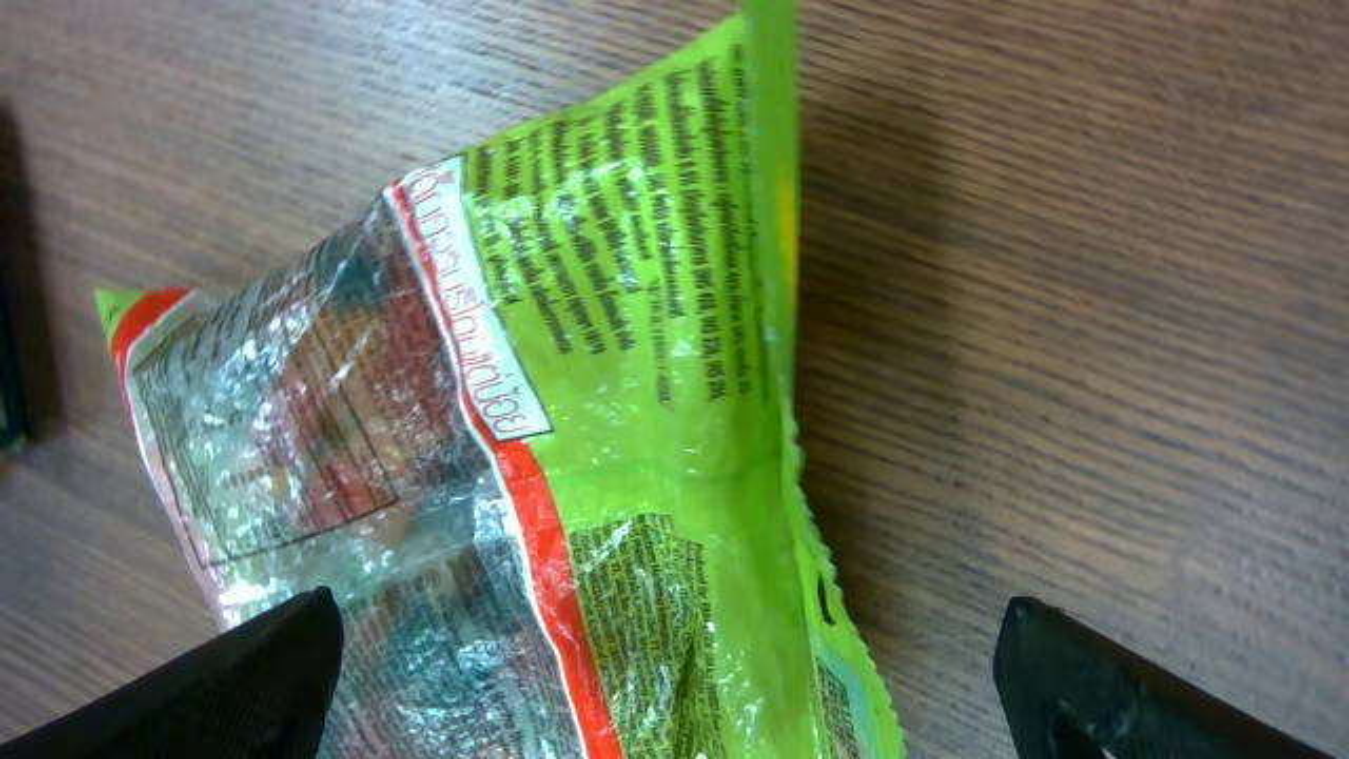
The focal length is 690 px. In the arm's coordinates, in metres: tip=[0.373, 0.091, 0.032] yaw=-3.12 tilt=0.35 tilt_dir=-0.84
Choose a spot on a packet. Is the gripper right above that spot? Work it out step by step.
Packet: at (418, 443)
Going straight down, the gripper lands at: (719, 514)
Error right in the picture: about -0.046 m
Error up in the picture: about 0.020 m
Picture right, in the arm's axes = (cos(yaw), sin(yaw)) = (cos(-3.12), sin(-3.12)) = (-1.000, -0.022)
Picture up, in the arm's axes = (-sin(yaw), cos(yaw)) = (0.022, -1.000)
Move = error right * picture right + error up * picture up = -0.046 * (-1.000, -0.022) + 0.020 * (0.022, -1.000) = (0.046, -0.019) m
Target = tip + move = (0.373, 0.091) + (0.046, -0.019) = (0.419, 0.072) m
Length of the move = sqrt(0.046^2 + (-0.019)^2) = 0.050 m
Lined up (within 0.02 m)? 0.050 >= 0.02, so no
